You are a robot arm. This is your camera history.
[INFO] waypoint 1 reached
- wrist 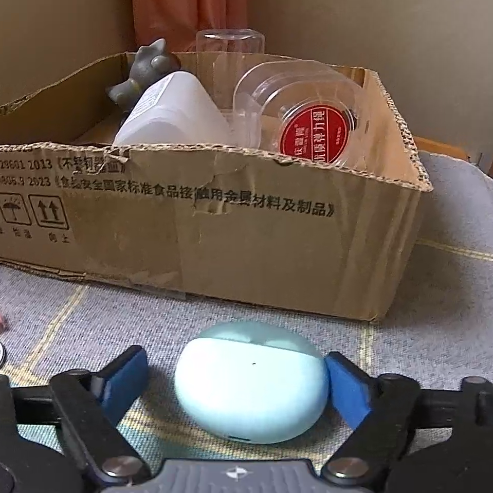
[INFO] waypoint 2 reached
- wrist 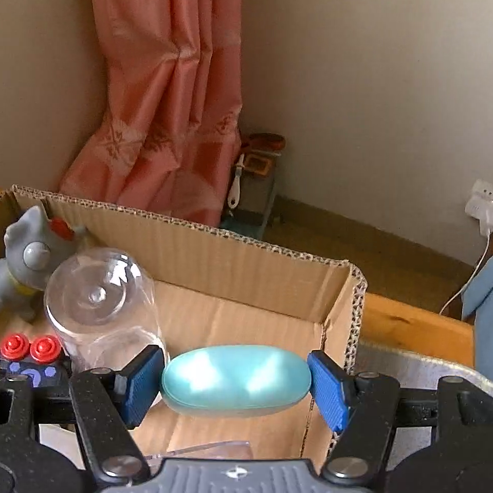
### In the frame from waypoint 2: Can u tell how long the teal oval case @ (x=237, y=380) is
5.0 cm

